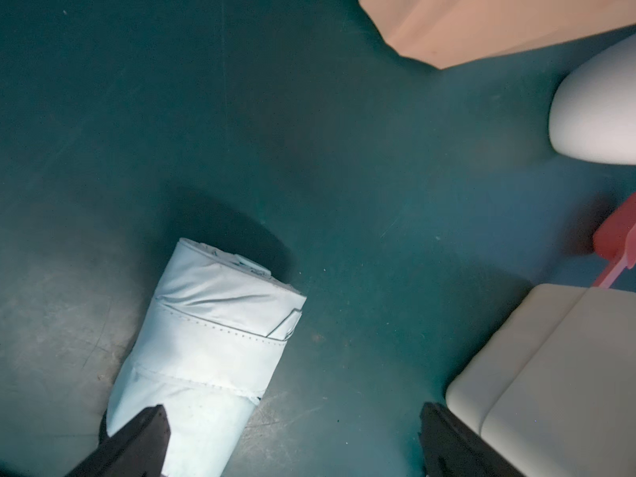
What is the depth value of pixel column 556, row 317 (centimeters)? 26.7
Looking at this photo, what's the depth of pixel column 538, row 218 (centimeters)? 28.6
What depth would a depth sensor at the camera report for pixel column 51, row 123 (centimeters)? 10.1
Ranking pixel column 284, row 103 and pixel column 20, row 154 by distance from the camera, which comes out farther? pixel column 284, row 103
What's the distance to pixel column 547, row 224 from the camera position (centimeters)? 29.6
